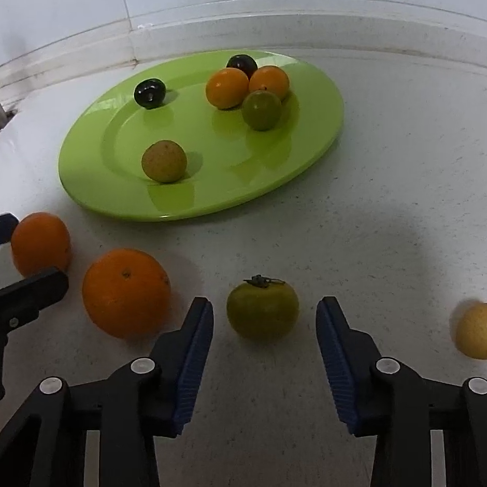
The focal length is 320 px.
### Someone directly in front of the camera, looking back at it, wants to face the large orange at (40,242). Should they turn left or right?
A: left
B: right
B

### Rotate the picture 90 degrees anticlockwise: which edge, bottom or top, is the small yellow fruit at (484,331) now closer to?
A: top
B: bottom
A

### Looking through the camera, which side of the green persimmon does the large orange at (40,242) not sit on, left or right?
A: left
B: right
B

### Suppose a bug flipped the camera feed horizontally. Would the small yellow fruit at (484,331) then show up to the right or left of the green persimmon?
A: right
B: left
B

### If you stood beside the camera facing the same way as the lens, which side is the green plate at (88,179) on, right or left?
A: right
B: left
B

